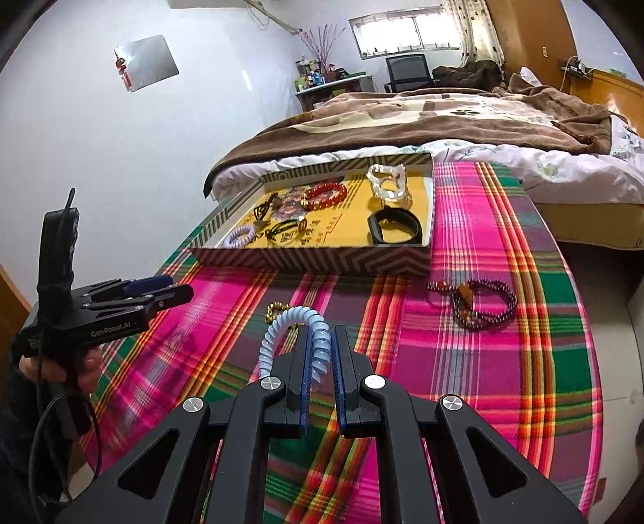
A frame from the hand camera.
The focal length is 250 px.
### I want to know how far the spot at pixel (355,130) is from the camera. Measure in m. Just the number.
0.856

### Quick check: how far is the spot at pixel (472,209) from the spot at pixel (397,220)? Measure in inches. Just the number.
3.9

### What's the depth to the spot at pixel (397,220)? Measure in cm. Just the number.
27.2

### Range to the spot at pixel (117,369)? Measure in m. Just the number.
0.231

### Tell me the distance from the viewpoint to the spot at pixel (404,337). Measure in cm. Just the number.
17.6

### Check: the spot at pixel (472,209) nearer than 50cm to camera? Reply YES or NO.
YES.

